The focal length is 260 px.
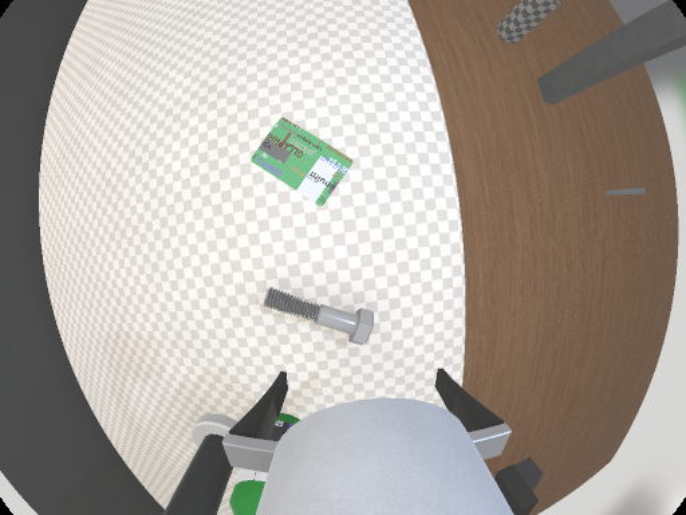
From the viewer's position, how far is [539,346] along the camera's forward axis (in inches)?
50.16

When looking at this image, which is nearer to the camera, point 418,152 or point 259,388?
point 418,152

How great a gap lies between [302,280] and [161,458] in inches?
16.85

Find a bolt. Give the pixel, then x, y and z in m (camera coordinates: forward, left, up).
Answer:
[324,315], at (0.226, 0.016, -0.052)

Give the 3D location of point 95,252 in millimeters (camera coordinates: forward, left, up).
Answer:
(234, 326, 6)

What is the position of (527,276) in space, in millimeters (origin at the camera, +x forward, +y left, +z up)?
(1210, -1038, -109)

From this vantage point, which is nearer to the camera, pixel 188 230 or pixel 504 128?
pixel 188 230

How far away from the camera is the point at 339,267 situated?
0.809ft

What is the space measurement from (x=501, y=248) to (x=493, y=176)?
1.239ft

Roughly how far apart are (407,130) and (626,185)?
252.6 cm

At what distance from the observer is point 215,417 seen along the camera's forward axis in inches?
10.07

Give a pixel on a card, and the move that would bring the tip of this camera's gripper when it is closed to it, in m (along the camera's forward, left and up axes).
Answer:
[302, 161], offset (0.106, 0.049, 0.156)

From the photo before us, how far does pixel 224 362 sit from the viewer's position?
10.05 inches

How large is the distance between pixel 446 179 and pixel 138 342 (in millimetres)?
413

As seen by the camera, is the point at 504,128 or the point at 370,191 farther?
the point at 504,128

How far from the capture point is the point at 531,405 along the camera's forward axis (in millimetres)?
1340

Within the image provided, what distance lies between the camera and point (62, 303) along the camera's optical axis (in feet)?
0.784

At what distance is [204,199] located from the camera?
0.767ft

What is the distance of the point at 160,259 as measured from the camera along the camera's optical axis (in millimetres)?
239
